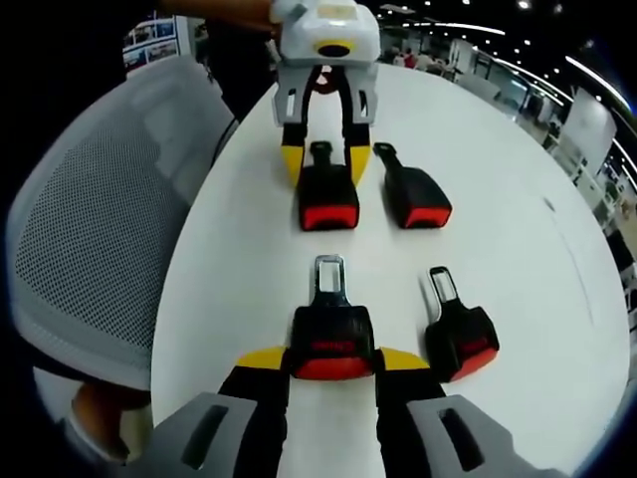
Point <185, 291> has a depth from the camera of 154 millimetres.
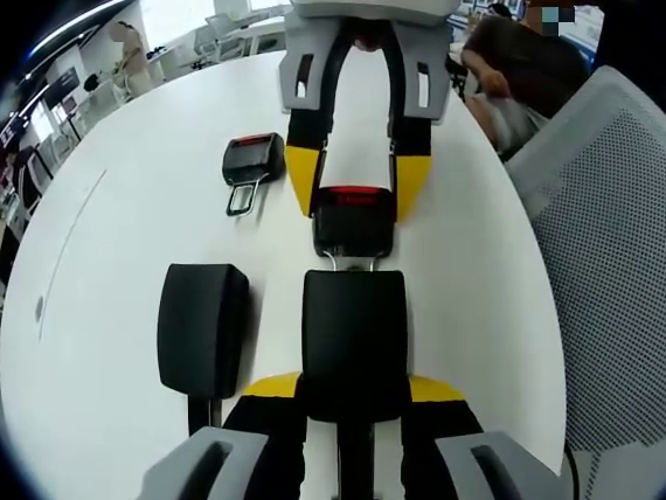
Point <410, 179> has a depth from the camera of 143 millimetres.
